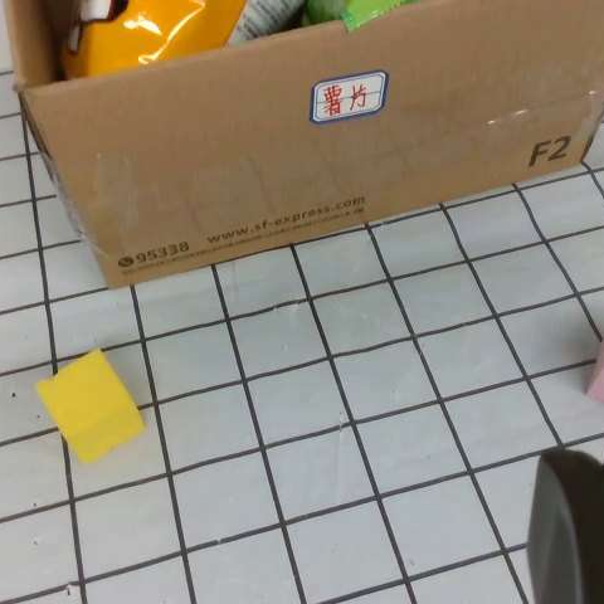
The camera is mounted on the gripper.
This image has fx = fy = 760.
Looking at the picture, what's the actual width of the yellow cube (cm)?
3.5 cm
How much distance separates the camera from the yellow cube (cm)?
37.1 cm
